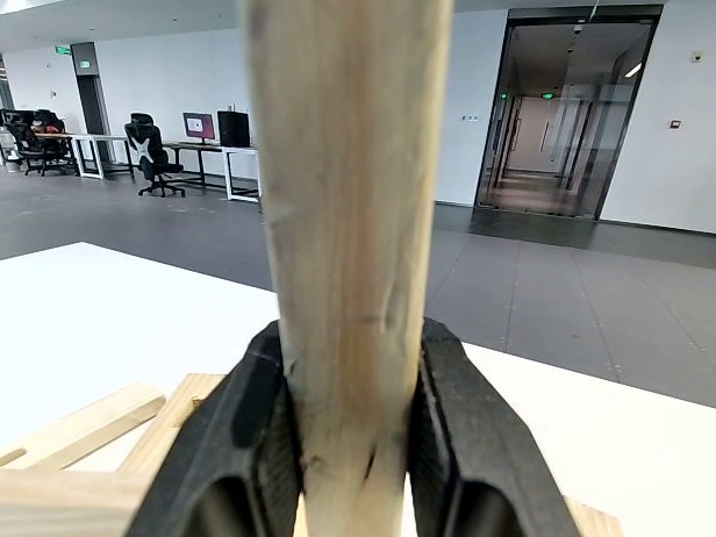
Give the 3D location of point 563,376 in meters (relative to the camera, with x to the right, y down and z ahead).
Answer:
(0.231, 0.121, 0.388)

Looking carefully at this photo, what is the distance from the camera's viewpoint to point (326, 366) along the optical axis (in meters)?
0.060

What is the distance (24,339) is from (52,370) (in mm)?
92

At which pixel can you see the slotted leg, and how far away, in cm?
(344,202), 5.3 cm

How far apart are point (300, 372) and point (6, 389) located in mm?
427

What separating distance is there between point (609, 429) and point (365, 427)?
36.2 centimetres

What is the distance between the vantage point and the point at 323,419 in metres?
0.064

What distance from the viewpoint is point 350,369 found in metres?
0.060

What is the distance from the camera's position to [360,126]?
0.049 metres

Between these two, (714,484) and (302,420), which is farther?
(714,484)

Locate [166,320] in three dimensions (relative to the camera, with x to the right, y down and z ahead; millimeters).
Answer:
(-255, 69, 469)

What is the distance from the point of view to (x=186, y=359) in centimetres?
38.7

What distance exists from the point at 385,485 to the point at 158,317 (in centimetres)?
48.4

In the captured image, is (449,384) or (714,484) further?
(714,484)

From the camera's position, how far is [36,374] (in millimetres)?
348

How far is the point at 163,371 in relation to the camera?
0.366m

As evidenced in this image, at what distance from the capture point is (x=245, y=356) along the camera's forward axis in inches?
2.71

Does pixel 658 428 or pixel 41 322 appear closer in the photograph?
pixel 658 428
